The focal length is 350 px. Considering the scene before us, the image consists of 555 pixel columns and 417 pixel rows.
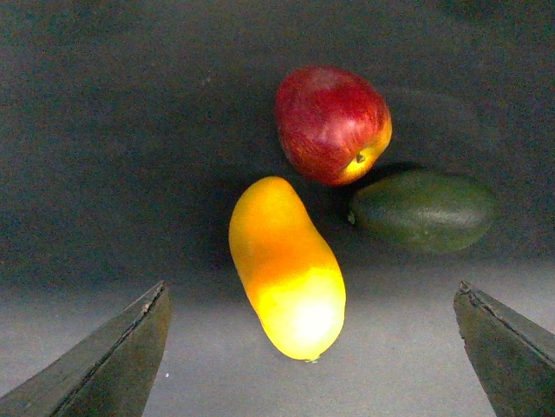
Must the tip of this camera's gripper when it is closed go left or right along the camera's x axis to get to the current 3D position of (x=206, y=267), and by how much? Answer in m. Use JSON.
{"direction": "left", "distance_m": 0.059}

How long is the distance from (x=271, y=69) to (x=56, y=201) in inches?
7.61

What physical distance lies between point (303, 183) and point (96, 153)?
0.521ft

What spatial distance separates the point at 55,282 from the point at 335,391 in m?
0.21

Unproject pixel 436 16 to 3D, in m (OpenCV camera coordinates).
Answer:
(0.138, -0.171, 0.298)

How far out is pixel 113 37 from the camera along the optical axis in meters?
0.29

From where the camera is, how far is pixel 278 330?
0.20m

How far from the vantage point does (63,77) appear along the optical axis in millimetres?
278

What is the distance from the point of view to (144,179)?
0.847ft

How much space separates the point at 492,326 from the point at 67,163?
0.927 ft

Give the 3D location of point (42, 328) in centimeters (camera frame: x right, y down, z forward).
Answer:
(-16.4, 8.1, 23.8)

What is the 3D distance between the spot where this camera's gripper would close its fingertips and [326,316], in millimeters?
109

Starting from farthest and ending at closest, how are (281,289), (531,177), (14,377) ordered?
(531,177) → (14,377) → (281,289)

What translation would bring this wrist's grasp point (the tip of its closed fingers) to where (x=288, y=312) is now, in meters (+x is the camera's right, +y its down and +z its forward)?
(-0.002, 0.034, 0.096)

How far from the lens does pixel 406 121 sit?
10.69 inches

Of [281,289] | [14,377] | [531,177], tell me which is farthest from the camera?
[531,177]

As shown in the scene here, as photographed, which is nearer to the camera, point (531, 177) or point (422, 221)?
point (422, 221)

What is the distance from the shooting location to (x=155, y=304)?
8.7 centimetres

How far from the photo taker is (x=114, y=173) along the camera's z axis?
0.847 feet

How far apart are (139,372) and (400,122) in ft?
0.83

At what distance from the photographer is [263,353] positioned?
0.24 meters

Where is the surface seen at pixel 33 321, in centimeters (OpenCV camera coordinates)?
(-17.0, 7.5, 23.8)

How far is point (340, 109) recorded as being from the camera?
0.670ft

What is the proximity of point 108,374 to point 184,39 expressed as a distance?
0.29m

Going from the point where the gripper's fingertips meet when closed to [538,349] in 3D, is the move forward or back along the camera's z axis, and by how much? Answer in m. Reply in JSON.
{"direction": "back", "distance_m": 0.029}

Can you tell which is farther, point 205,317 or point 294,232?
point 205,317

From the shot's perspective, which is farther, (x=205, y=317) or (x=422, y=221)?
(x=205, y=317)
